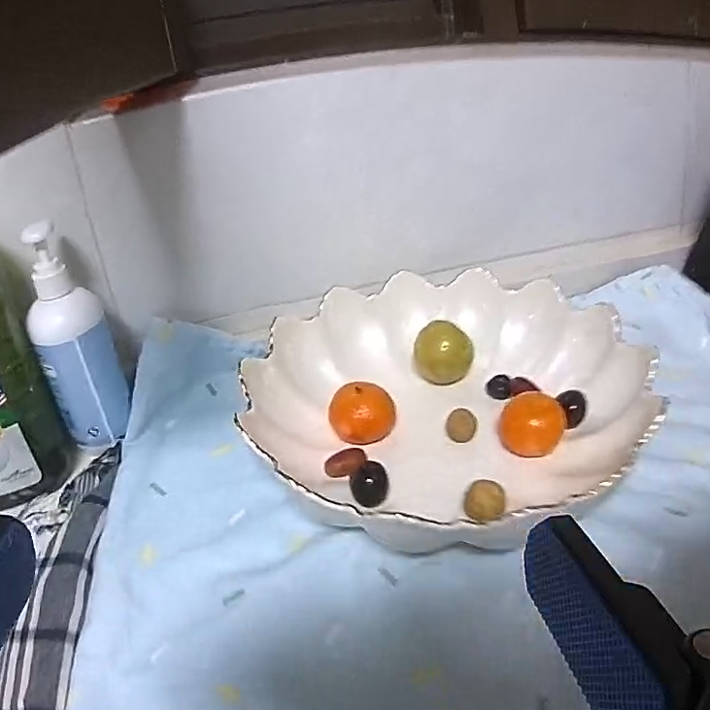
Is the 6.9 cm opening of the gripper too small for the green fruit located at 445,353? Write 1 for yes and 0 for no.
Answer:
0
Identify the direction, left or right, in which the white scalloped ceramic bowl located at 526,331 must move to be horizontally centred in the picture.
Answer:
Left.
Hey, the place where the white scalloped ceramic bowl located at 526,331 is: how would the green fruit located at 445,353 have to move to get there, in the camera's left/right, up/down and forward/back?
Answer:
7.4 cm right / 1.7 cm up / 1.2 cm forward.
